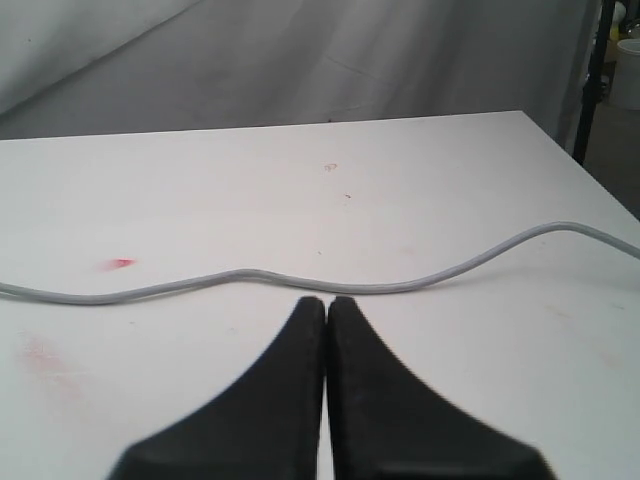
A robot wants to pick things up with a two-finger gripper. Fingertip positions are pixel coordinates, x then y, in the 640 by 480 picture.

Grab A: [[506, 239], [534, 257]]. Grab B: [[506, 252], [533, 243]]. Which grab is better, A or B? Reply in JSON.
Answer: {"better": "A", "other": "too_narrow"}

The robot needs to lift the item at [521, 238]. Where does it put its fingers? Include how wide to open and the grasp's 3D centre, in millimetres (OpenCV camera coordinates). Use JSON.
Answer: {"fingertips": [[507, 235], [534, 261]], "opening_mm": 39, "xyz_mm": [175, 23, 430]}

